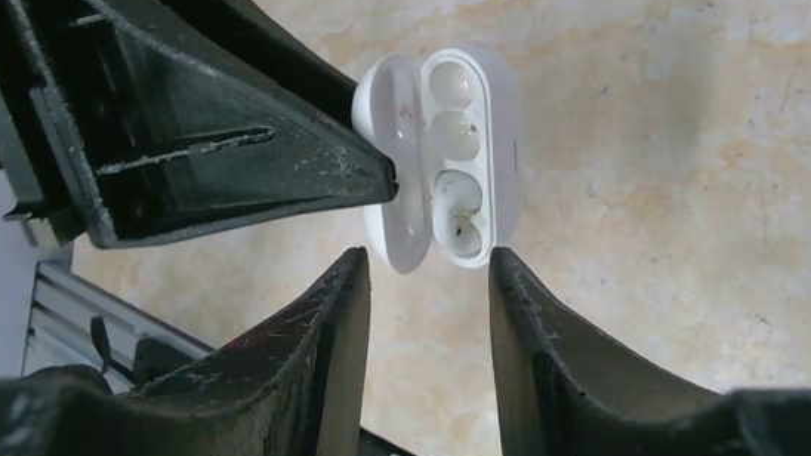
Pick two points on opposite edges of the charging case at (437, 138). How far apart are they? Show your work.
Actual span ≈ 6.1 cm
Endpoints: (431, 55), (447, 256)
Span in pixels = sqrt((447 - 431)^2 + (256 - 55)^2) = 202 px
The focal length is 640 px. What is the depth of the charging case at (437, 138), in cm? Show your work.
Distance from the camera = focal length * actual span / span in pixels = 640 * 6.1 / 202 = 19.3 cm
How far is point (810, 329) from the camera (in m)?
0.275
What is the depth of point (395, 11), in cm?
41.4
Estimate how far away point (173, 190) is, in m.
0.185
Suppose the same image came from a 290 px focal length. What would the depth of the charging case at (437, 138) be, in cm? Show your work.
Distance from the camera = focal length * actual span / span in pixels = 290 * 6.1 / 202 = 8.8 cm
